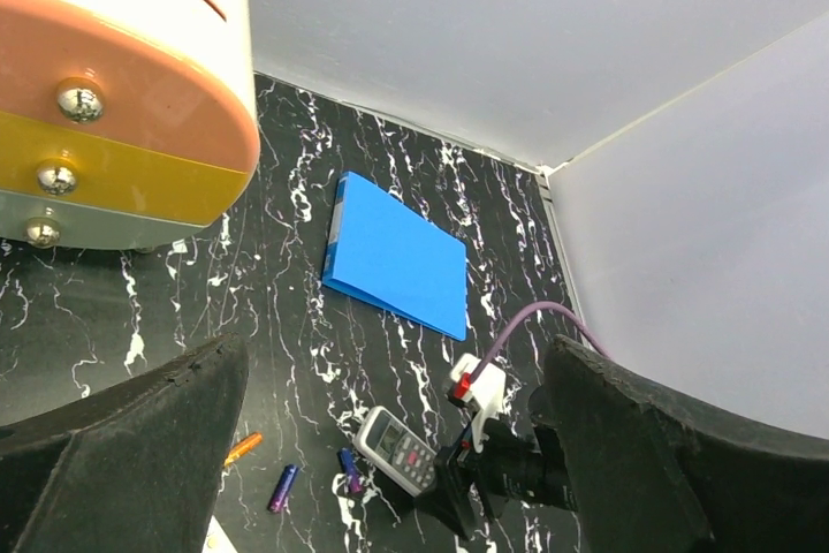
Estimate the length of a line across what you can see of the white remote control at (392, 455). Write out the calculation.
Actual size ≈ 5.4 cm
Opposite edges: (381, 469), (412, 433)
Size in the image = sqrt((412 - 381)^2 + (469 - 433)^2) = 48 px
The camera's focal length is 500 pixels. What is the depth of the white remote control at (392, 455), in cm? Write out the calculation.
Depth = focal length * actual size / size in the image = 500 * 5.4 / 48 = 56.2 cm
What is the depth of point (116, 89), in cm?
26.3
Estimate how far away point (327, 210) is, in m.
0.616
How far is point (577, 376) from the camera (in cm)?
12.1
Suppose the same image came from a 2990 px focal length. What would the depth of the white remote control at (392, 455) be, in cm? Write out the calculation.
Depth = focal length * actual size / size in the image = 2990 * 5.4 / 48 = 336.4 cm
